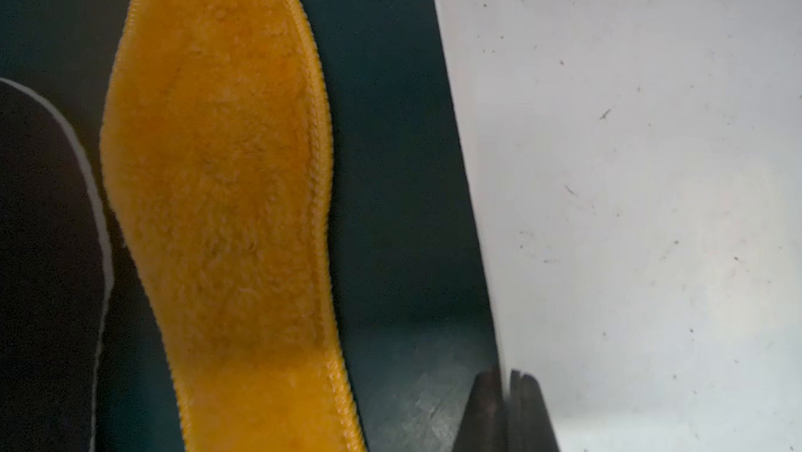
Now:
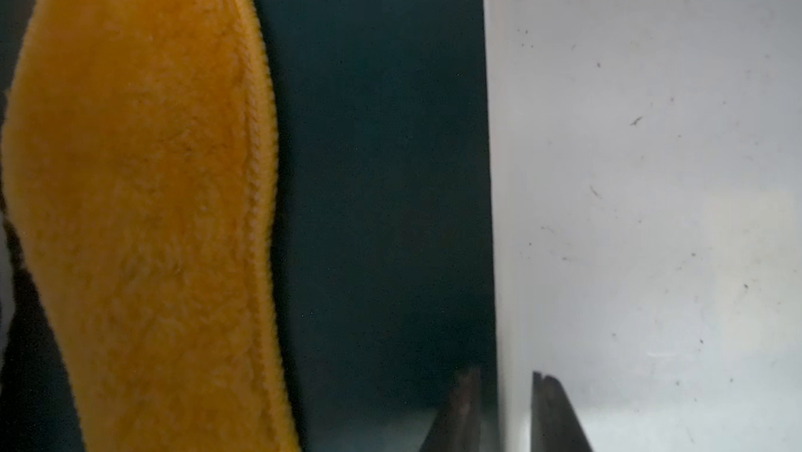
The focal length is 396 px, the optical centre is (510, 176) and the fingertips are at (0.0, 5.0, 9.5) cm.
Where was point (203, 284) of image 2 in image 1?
[274, 260]
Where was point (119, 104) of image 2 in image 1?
[202, 112]
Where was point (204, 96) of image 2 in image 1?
[273, 106]
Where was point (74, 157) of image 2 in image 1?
[165, 155]
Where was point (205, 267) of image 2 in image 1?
[275, 246]
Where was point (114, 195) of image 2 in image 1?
[199, 187]
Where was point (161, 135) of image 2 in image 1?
[237, 138]
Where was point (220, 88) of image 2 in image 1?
[286, 100]
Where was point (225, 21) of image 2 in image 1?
[289, 44]
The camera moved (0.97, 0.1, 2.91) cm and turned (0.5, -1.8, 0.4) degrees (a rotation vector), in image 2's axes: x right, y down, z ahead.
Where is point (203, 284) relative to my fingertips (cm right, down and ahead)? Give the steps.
Same point in image 1: (274, 260)
Lens distortion: small
With the camera's turn undone = (274, 260) rotated by (-0.5, 1.8, -0.4) degrees = (291, 264)
Disparity in x = 291 − 203 = 88 px
Pixels from centre = 291 − 510 = -219 px
Depth = (focal length × move right − pixels from centre × move ahead) / disparity = (396 × 0.97 − (-219) × 2.91) / 88 = (384.12 − (-637.29)) / 88 = 1021.41 / 88 = 11.6 cm
Right of the camera ≈ -9.0 cm
Down from the camera ≈ 3.0 cm
From the fingertips = (right, down, depth) − fingertips = (-9.0, 3.0, 11.6) − (0.0, 5.0, 9.5) = (-9.0, -2.0, 2.1) cm
Between the fingers? no
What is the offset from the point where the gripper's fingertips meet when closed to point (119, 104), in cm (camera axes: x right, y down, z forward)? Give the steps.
Same point in image 1: (202, 112)
Lens distortion: small
With the camera's turn undone = (202, 112) rotated by (-0.5, 1.8, -0.4) degrees = (221, 119)
Disparity in x = 221 − 119 = 102 px
Pixels from centre = 221 − 510 = -289 px
Depth = (focal length × move right − pixels from centre × move ahead) / disparity = (396 × 0.97 − (-289) × 2.91) / 102 = (384.12 − (-840.99)) / 102 = 1225.11 / 102 = 12.0 cm
Right of the camera = (x − centre x) × depth / focal length = (119 − 510) × 12.0 / 396 = -11.8 cm
Down from the camera = (y − centre y) × depth / focal length = (104 − 176) × 12.0 / 396 = -2.2 cm
From the fingertips = (right, down, depth) − fingertips = (-11.8, -2.2, 12.0) − (0.0, 5.0, 9.5) = (-11.8, -7.2, 2.5) cm
Between the fingers? no
